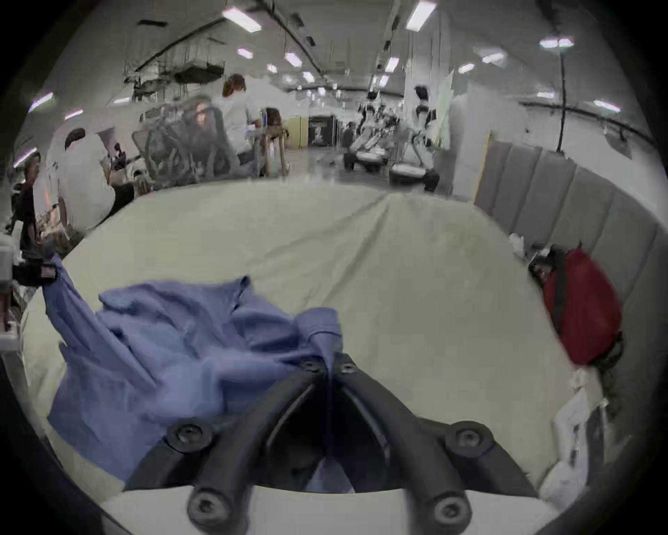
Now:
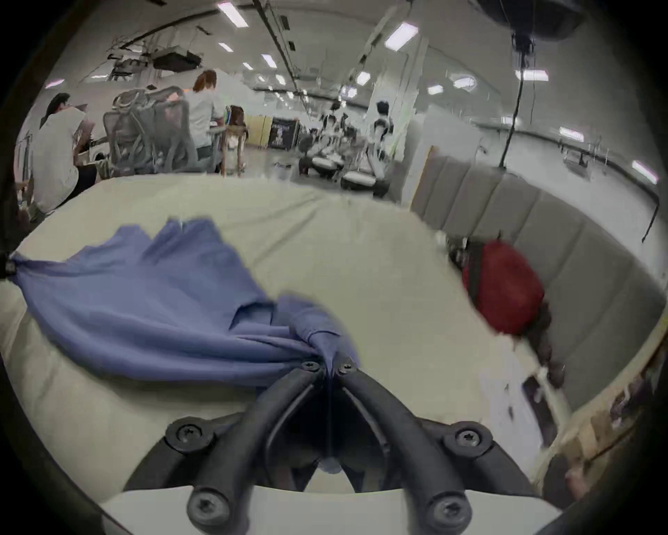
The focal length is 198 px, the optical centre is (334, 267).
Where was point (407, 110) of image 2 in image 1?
[445, 93]
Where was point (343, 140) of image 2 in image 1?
[384, 132]
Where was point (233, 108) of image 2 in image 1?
[268, 110]
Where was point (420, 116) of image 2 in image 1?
[460, 98]
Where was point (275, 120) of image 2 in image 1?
[311, 119]
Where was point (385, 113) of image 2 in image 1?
[425, 98]
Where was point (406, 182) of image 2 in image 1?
[456, 172]
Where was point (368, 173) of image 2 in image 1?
[416, 164]
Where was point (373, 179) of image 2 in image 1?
[422, 170]
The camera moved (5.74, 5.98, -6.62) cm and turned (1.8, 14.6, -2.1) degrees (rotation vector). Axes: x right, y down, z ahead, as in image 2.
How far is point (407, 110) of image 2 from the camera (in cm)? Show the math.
Same point in image 1: (445, 93)
Lens distortion: too large to triangulate
Estimated depth: about 261.0 cm
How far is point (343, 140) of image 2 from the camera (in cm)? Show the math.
Same point in image 1: (384, 132)
Lens distortion: too large to triangulate
Estimated depth: about 312.1 cm
